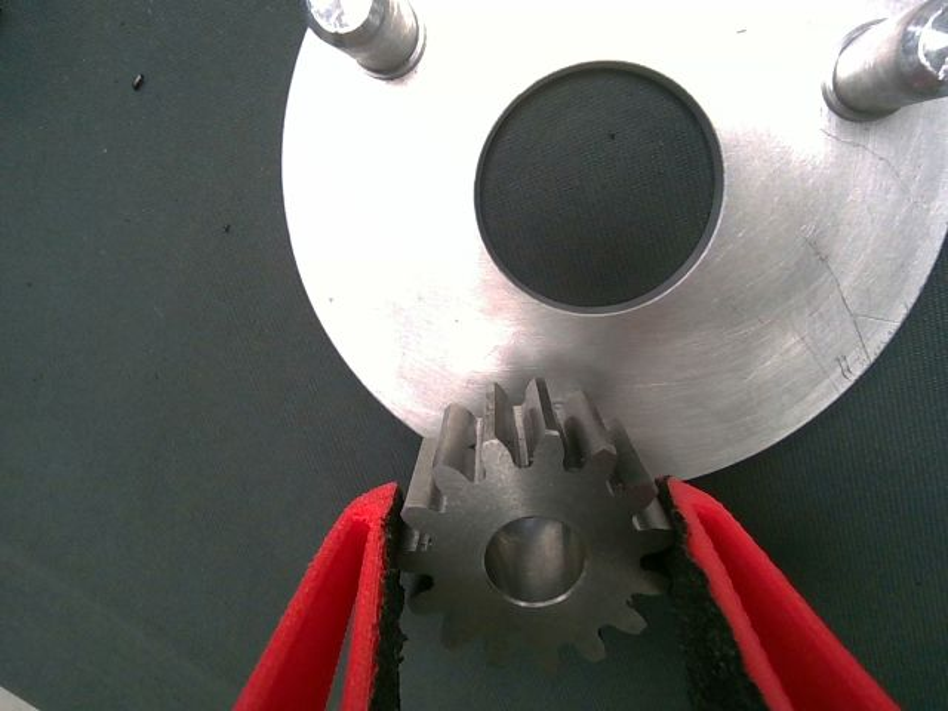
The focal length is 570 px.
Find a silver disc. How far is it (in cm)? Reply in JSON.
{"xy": [815, 259], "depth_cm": 11.9}
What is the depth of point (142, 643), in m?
0.183
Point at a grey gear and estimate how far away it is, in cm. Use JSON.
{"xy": [531, 482], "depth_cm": 8.3}
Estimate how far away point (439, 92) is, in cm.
11.9
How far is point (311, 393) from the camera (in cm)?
14.8
